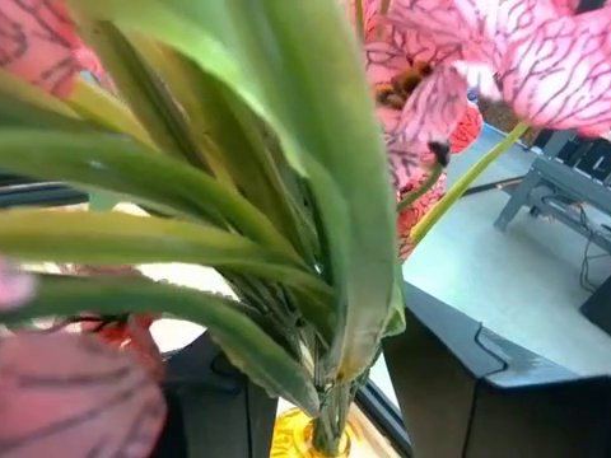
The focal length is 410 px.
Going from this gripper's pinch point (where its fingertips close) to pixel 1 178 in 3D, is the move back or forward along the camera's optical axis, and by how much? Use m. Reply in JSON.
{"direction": "forward", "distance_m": 0.359}

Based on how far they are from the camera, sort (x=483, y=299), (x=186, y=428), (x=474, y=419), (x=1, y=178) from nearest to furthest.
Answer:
(x=186, y=428), (x=474, y=419), (x=1, y=178), (x=483, y=299)

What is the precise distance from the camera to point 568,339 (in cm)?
195.0

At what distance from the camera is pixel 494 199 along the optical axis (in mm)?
3024

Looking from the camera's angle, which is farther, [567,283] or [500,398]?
[567,283]

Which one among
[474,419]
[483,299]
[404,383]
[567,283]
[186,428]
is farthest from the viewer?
[567,283]

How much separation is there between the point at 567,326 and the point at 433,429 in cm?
236.6

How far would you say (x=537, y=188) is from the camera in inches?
103.09

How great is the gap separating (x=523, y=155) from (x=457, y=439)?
4.437 meters

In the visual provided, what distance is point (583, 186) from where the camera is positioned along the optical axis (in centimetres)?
239.8

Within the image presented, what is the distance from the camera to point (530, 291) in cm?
218.4

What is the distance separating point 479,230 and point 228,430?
8.984 feet

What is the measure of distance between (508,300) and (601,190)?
0.930 m

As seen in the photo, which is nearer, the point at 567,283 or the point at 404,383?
the point at 404,383

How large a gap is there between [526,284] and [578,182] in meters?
0.720

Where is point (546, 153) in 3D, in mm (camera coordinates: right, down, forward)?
(1441, -452, 2465)

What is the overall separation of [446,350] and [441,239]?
2.412m

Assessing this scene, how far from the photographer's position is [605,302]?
6.740 ft

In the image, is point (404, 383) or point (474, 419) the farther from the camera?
point (404, 383)

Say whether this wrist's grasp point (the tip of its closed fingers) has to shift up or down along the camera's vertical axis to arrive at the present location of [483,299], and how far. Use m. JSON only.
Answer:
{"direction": "down", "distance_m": 0.327}

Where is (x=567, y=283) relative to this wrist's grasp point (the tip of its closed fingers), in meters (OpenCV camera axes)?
(1.481, 0.291, 2.247)

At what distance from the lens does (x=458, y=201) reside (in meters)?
2.831

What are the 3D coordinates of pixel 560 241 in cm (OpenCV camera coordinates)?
(169.5, 8.0, 274.6)

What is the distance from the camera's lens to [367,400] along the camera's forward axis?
38.6 cm

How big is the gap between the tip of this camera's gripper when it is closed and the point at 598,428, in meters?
0.073

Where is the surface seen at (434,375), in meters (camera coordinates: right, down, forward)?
(0.023, 0.026, 0.073)

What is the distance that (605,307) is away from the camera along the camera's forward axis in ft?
6.748
